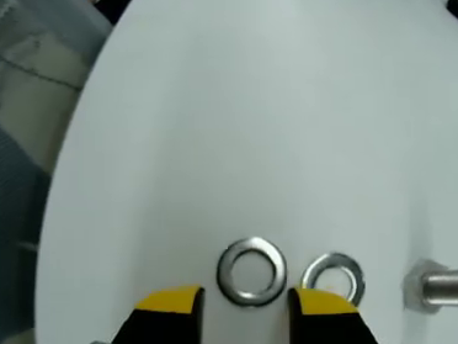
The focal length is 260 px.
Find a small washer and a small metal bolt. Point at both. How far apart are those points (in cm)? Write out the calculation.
Small washer: at (256, 244), depth ~ 12.6 cm
Small metal bolt: at (433, 286), depth ~ 9.5 cm
Difference across the image ~ 9.3 cm
Depth difference = 12.6 - 9.5 = 3.1 cm
Distance = sqrt(difference across the image**2 + depth difference**2) = sqrt(9.3**2 + 3.1**2) = 9.8 cm
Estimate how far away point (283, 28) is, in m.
0.18
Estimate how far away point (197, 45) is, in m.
0.18
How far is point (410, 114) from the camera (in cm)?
15.2
